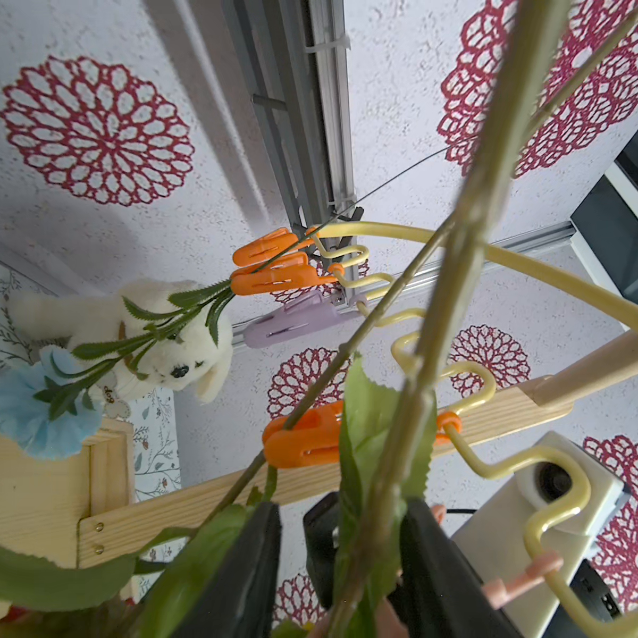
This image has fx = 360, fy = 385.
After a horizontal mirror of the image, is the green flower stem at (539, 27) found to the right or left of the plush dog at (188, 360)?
Left.
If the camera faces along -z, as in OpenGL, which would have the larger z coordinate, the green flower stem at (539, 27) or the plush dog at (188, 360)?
The green flower stem.
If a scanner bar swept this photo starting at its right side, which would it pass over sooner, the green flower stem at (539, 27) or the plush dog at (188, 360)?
The green flower stem.
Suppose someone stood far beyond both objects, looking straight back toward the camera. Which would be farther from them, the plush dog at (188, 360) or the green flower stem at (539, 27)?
The green flower stem.
